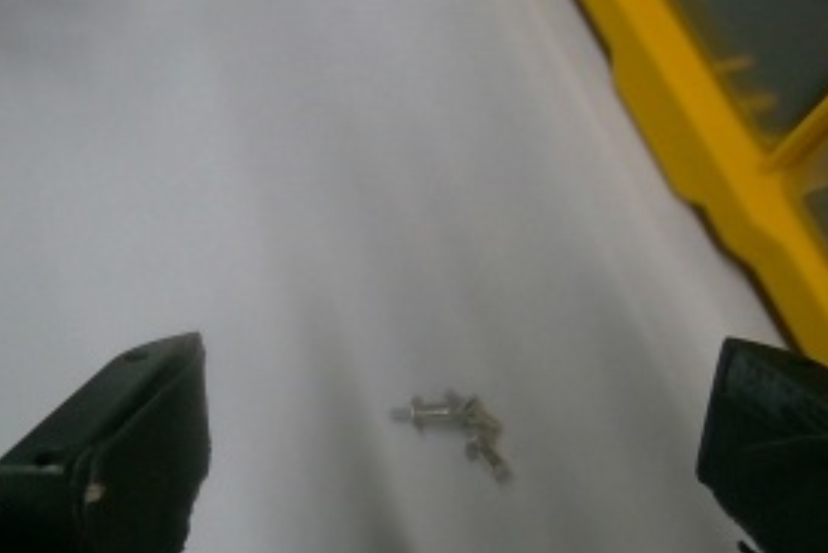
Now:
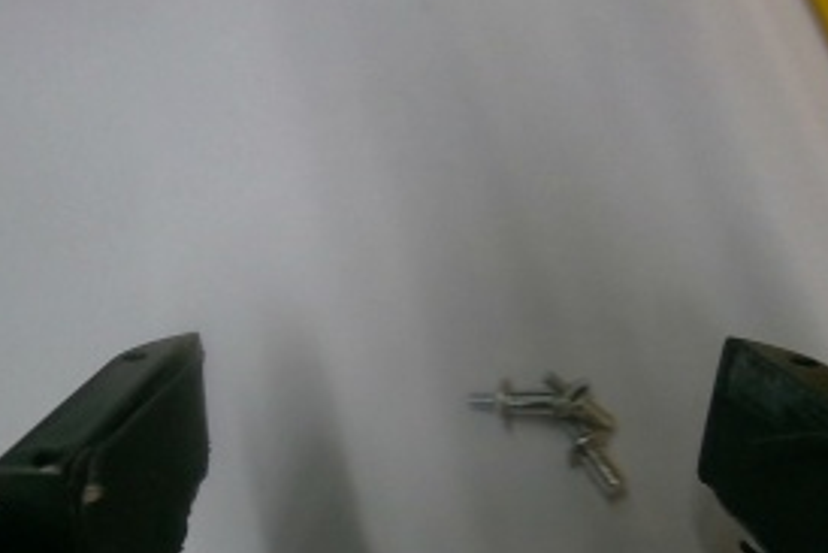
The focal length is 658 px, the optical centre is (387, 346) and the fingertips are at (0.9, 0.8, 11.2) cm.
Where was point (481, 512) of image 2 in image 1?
[402, 499]
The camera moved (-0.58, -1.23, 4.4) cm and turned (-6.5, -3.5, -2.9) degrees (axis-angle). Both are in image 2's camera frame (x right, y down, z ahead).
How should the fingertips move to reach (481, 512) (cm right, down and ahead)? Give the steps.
Match in image 1: (402, 499)
Lens distortion: small
With the camera's turn undone = (402, 499) rotated by (6.5, 3.5, 2.9) degrees = (436, 424)
Disparity in y = 424 − 512 = -88 px
Pixels from centre = 424 − 346 = 78 px
Depth = (focal length × move down − pixels from centre × move ahead) ÷ disparity = (658 × (-1.23) − 78 × 4.4) ÷ (-88) = (-809.34 − 343.2) ÷ (-88) = -1152.54 ÷ (-88) = 13.1 cm
Right of the camera = (x − centre x) × depth ÷ focal length = (481 − 387) × 13.1 ÷ 658 = 1.9 cm
Down from the camera = (y − centre y) × depth ÷ focal length = (512 − 346) × 13.1 ÷ 658 = 3.3 cm
Offset = (right, down, depth) − fingertips = (1.9, 3.3, 13.1) − (0.9, 0.8, 11.2) = (1.0, 2.5, 1.9) cm
Would closing now pinch that exact spot? no
